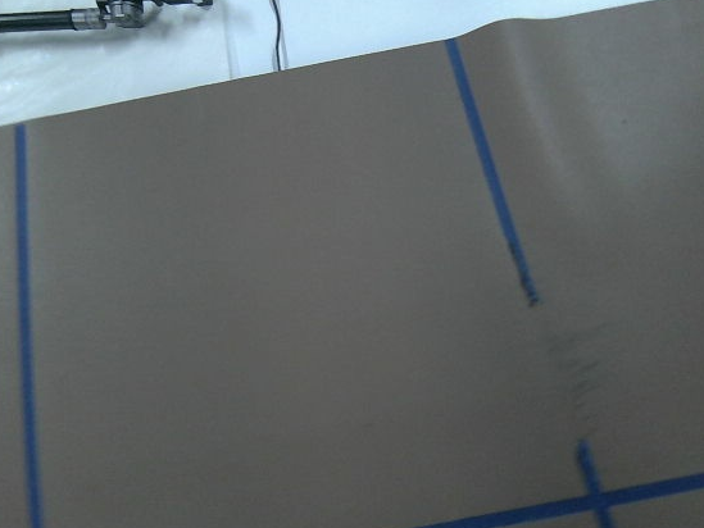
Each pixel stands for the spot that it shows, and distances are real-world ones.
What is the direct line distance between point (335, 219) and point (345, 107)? roughly 10.8 centimeters
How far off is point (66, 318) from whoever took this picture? roughly 48.2 centimeters
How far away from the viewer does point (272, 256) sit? roughly 48.9 centimeters
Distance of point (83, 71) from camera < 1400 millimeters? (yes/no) yes
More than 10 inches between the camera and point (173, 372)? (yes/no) yes
